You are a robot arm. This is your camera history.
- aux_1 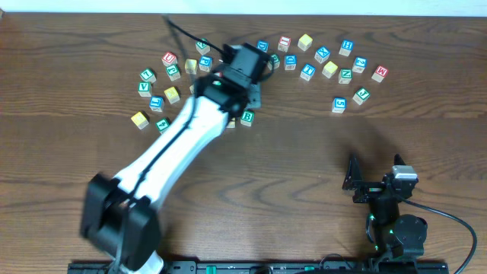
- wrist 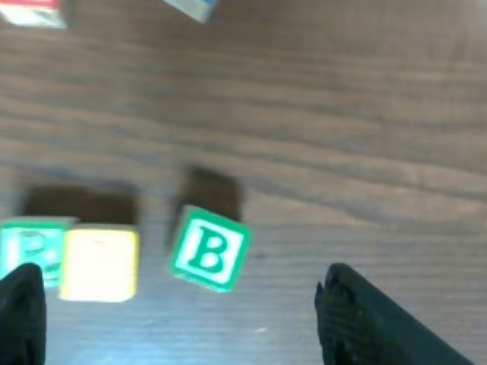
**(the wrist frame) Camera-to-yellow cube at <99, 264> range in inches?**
9

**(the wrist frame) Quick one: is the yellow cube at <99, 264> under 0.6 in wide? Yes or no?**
no

